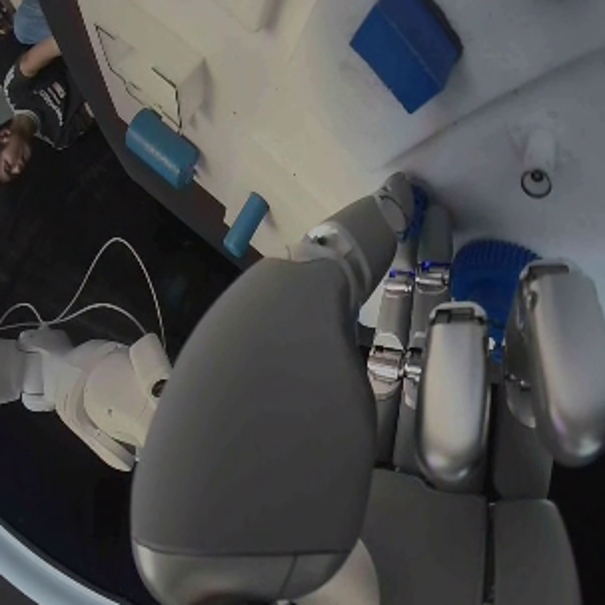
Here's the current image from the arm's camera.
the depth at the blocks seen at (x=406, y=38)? 44 millimeters.
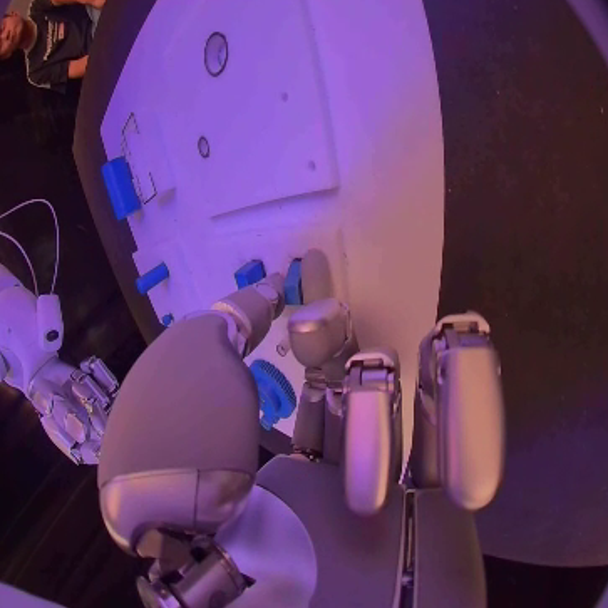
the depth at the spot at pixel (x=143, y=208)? 237 millimeters.
